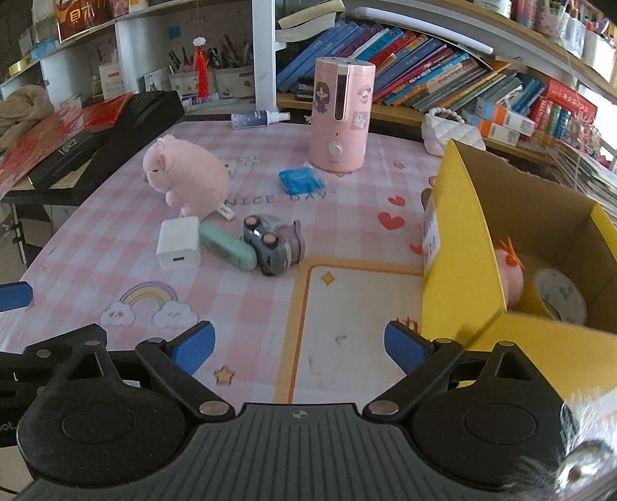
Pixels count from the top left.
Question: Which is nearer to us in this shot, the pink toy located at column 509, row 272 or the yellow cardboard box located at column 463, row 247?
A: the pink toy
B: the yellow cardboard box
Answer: B

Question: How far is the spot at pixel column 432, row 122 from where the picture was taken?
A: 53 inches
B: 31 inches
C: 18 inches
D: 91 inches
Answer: C

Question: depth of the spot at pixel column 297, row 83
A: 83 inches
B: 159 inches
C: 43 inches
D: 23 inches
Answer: D

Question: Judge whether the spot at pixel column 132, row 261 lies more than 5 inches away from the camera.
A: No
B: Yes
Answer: B

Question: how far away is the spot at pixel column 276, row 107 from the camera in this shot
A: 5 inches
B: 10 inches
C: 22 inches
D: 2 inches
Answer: C

